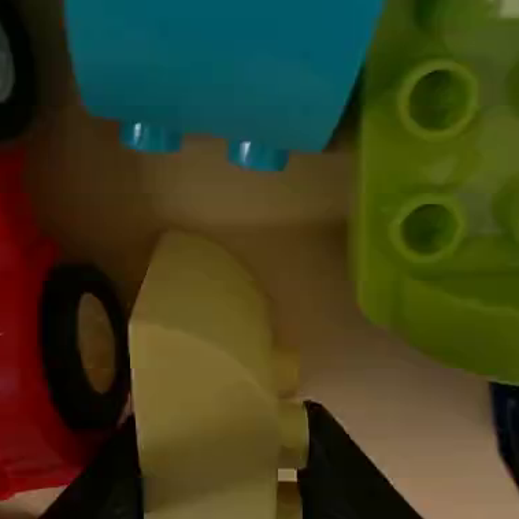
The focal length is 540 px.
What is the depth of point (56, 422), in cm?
7.5
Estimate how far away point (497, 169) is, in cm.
6.7
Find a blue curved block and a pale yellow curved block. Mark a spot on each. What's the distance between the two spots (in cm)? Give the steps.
Blue curved block: pixel (226, 18), depth: about 5.5 cm
Pale yellow curved block: pixel (206, 444), depth: about 7.4 cm
Difference in the image plane: about 5.1 cm
Depth difference = 7.4 - 5.5 = 1.9 cm
Total distance = sqrt(difference in the image plane^2 + depth difference^2) = sqrt(5.1^2 + 1.9^2) = 5.4 cm
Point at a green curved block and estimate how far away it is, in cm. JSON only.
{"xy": [432, 297], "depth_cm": 7.0}
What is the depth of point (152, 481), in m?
0.077
